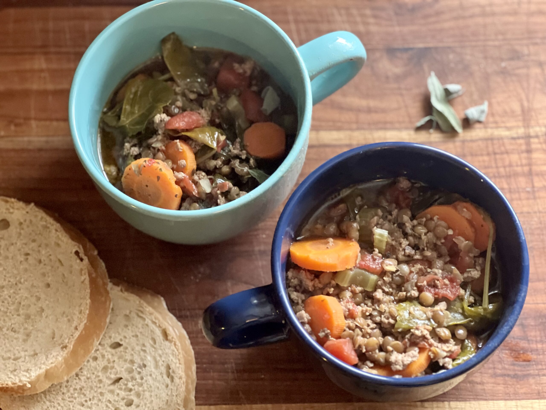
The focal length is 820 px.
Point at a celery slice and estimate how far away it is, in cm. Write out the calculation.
Position in the image: (357, 278)
Edge pixels: (335, 276), (378, 280)
Size in the image = sqrt((378 - 335)**2 + (280 - 276)**2) = 43 px
Physical size ~ 2.0 cm
Depth = focal length * physical size / size in the image = 820 * 2.0 / 43 = 38.1 cm
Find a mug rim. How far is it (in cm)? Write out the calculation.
Position in the image: (354, 369)
Edge pixels: (282, 212), (509, 332)
Size in the image = sqrt((509 - 282)**2 + (332 - 212)**2) = 257 px
Physical size ~ 10.8 cm
Depth = focal length * physical size / size in the image = 820 * 10.8 / 257 = 34.5 cm
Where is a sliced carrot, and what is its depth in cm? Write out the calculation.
Position in the image: (325, 254)
Edge pixels: (290, 254), (358, 253)
Size in the image = sqrt((358 - 290)**2 + (254 - 253)**2) = 68 px
Physical size ~ 3.1 cm
Depth = focal length * physical size / size in the image = 820 * 3.1 / 68 = 37.4 cm
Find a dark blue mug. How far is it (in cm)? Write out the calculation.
Position in the image: (309, 194)
Edge pixels: (211, 341), (508, 203)
Size in the image = sqrt((508 - 211)**2 + (341 - 203)**2) = 327 px
Physical size ~ 14.4 cm
Depth = focal length * physical size / size in the image = 820 * 14.4 / 327 = 36.1 cm
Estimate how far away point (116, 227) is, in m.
0.440
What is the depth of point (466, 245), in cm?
38.0
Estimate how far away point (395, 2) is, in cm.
48.7
